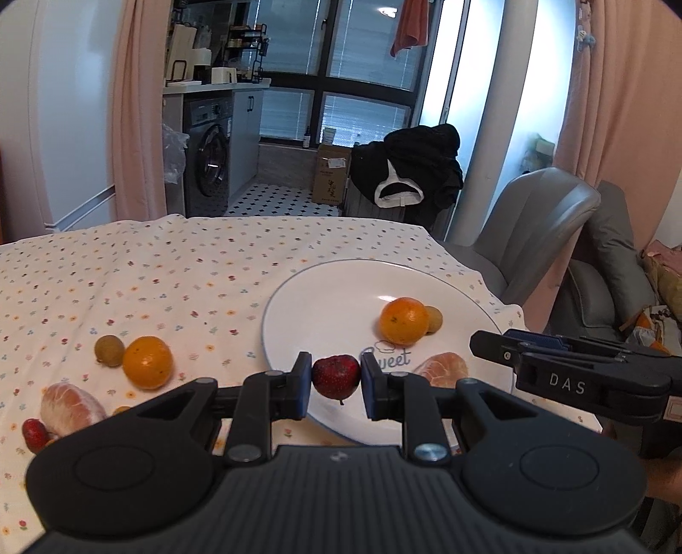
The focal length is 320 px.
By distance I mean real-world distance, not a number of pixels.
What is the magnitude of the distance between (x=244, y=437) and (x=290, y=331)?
0.609 ft

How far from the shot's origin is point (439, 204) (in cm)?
110.8

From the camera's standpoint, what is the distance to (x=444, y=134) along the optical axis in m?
1.105

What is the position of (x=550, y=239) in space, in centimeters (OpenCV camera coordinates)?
(59.9, -12.9, 74.8)

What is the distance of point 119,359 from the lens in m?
0.205

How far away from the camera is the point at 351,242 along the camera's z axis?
44.3 centimetres

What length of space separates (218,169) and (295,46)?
138.8 cm

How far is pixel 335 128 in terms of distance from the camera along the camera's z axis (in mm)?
2503

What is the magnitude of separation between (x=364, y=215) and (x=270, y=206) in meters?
1.269

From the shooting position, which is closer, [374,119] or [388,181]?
[388,181]

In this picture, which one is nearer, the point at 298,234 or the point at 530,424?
the point at 530,424

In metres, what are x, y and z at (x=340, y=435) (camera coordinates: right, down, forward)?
(0.001, 0.084, 0.165)

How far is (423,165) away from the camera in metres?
1.061

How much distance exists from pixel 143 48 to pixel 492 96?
50.81 inches

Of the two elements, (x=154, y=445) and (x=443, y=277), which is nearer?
(x=154, y=445)

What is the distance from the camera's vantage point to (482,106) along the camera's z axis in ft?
3.539

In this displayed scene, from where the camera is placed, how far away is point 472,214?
1190mm
